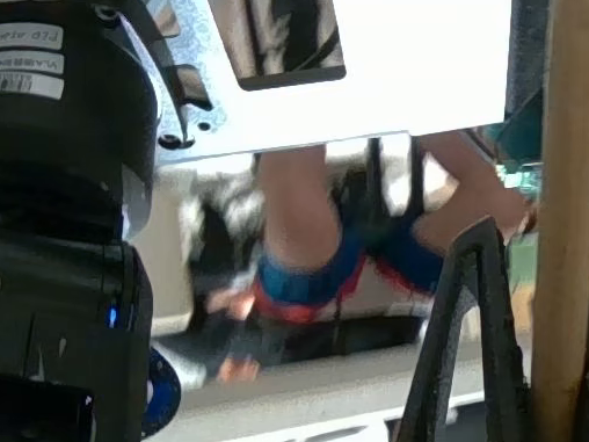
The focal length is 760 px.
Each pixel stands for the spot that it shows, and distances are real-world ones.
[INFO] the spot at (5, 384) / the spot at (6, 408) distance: 0.8 centimeters
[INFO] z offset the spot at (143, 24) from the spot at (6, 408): 6.5 centimeters
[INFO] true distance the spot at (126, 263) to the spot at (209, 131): 11.2 centimeters
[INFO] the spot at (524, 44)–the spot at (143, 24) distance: 16.8 centimeters
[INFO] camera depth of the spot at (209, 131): 39.3 centimeters
